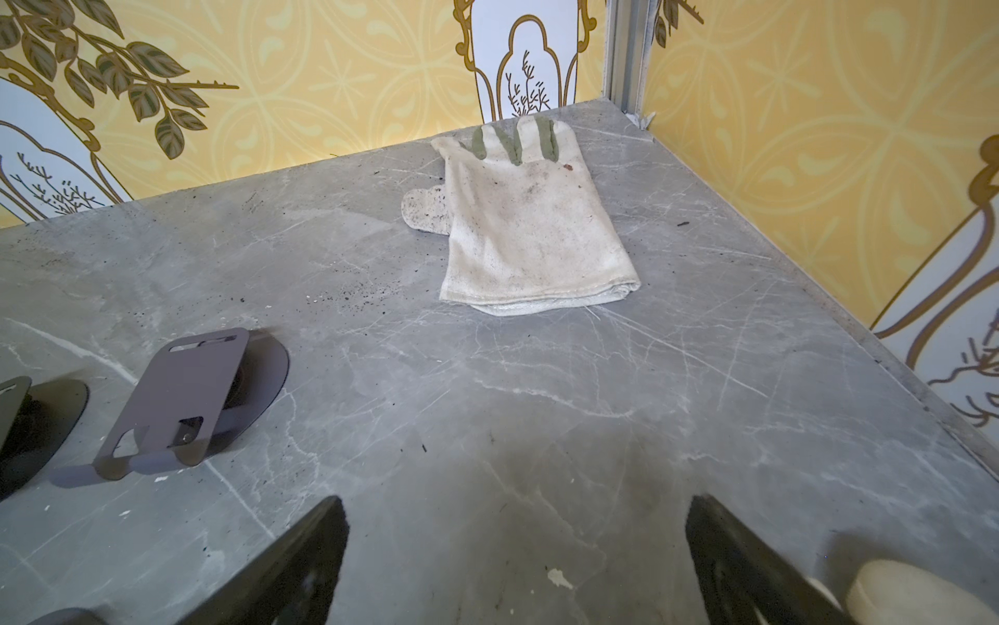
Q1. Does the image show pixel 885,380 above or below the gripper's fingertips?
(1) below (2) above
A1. (2) above

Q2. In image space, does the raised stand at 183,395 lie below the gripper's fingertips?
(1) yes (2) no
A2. (2) no

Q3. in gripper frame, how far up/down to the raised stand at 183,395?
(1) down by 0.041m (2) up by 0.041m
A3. (1) down by 0.041m

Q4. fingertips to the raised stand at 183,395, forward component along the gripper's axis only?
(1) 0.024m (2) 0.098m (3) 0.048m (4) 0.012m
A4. (2) 0.098m

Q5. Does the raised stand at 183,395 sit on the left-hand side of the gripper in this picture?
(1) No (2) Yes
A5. (2) Yes

